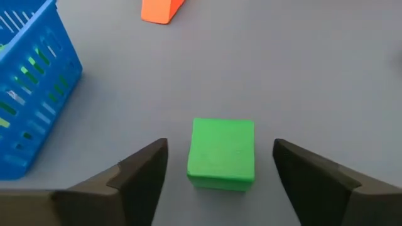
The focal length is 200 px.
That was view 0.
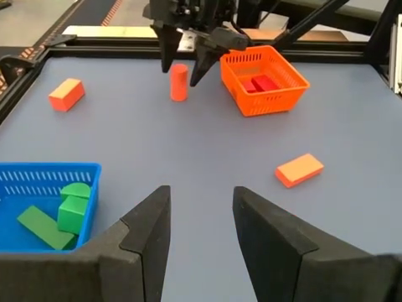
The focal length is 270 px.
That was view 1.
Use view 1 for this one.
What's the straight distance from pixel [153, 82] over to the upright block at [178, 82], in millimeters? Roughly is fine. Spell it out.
eighty-five millimetres
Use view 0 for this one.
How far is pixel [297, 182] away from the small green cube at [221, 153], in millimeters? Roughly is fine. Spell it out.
thirty-five millimetres
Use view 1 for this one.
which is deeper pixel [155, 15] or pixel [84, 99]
pixel [84, 99]
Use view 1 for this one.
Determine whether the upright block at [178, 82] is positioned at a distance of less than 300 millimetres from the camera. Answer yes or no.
no
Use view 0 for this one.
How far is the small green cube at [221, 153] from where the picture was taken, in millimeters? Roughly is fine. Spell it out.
ninety-seven millimetres
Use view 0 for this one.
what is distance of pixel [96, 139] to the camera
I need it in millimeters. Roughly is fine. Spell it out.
one hundred thirty-seven millimetres
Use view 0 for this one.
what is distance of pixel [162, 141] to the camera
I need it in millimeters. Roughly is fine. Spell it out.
one hundred three millimetres
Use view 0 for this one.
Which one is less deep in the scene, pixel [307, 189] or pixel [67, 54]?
pixel [307, 189]
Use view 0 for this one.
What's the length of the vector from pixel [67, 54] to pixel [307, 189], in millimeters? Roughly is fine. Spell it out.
one hundred sixty-three millimetres
